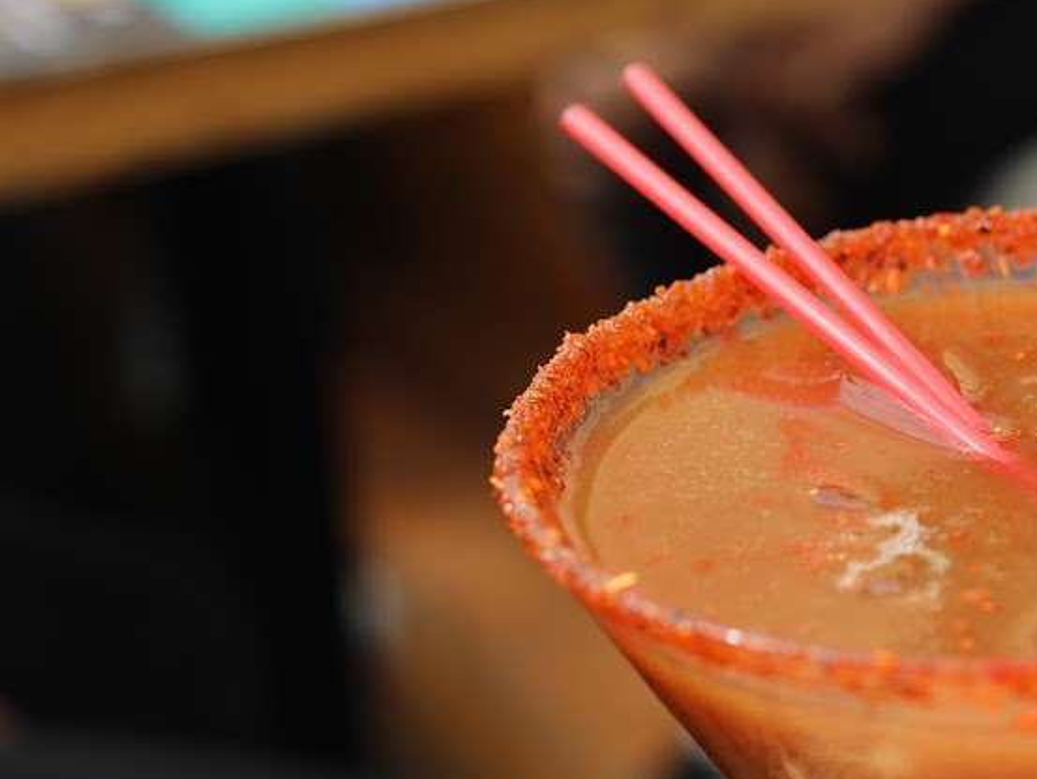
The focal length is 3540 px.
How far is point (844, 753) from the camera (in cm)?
33.7
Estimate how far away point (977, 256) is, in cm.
39.3
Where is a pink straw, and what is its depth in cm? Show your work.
Pixel: (777, 282)
Edge pixels: (565, 109), (1019, 466)
Apparent size = √((1019 − 565)² + (466 − 109)²) = 578 px
Physical size ≈ 5.9 cm
Distance = focal length × physical size / apparent size = 3540 × 5.9 / 578 = 36.1 cm
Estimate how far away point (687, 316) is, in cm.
38.1
